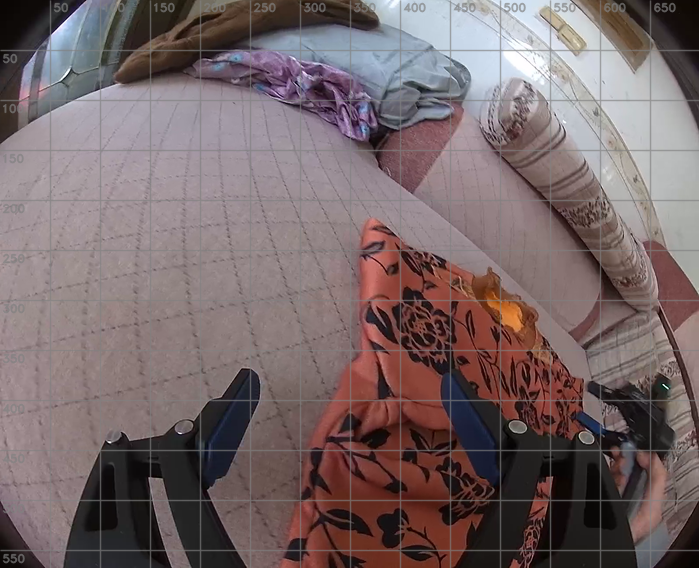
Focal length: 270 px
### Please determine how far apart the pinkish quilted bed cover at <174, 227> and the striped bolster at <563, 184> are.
60.9 centimeters

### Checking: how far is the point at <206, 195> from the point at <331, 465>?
22.6 centimeters

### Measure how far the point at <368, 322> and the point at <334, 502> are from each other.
11.8 centimeters

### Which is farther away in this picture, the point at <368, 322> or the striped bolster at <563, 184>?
the striped bolster at <563, 184>

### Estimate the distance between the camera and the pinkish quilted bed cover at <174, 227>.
16.5 centimeters

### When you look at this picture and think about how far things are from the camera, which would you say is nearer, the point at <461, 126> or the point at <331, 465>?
the point at <331, 465>

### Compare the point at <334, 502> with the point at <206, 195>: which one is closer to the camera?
the point at <334, 502>

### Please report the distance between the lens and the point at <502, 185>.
45.1 centimeters

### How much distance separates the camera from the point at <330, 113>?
41.0 centimeters

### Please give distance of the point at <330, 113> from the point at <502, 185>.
36.9 centimeters

